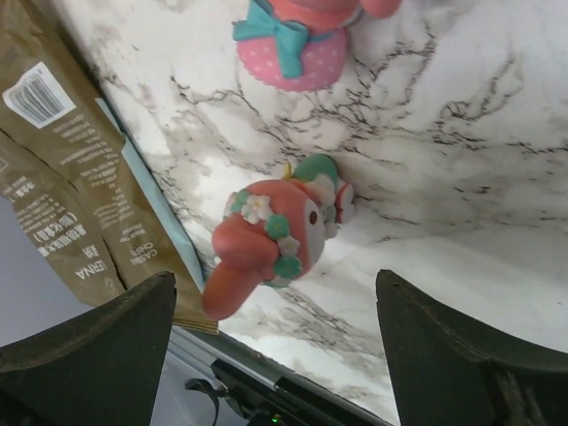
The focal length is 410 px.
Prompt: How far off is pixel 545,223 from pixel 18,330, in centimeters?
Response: around 51 cm

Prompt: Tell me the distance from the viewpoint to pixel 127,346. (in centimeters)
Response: around 10 cm

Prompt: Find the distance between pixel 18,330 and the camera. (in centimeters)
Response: around 44 cm

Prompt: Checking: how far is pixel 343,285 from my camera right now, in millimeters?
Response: around 216 mm

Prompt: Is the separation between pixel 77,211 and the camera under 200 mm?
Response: no

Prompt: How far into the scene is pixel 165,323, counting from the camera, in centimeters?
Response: around 14 cm

